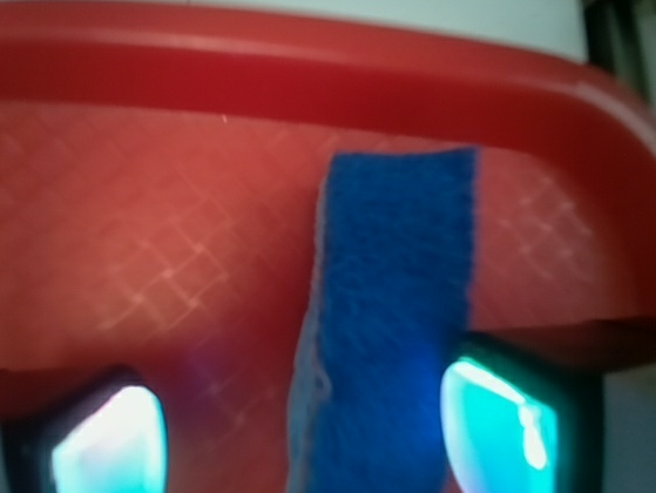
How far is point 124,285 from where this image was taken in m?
0.098

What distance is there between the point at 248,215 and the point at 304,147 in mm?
25

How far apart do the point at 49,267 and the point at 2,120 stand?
0.043 meters

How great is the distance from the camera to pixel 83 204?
98 mm

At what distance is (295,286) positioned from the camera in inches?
4.14

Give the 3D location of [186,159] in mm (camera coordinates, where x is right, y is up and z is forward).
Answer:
(-39, 24, 104)

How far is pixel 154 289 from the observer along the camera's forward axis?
9.9cm

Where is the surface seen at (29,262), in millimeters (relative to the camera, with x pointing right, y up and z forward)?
(-79, -4, 95)

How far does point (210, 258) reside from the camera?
0.103 metres

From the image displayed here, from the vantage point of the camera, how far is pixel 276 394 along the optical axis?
0.333ft

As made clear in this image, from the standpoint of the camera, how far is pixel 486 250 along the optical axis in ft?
0.375

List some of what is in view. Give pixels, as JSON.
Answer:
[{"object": "sponge", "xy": [386, 331]}]

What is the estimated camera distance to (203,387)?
0.324 ft

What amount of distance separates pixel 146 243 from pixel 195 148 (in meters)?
0.029
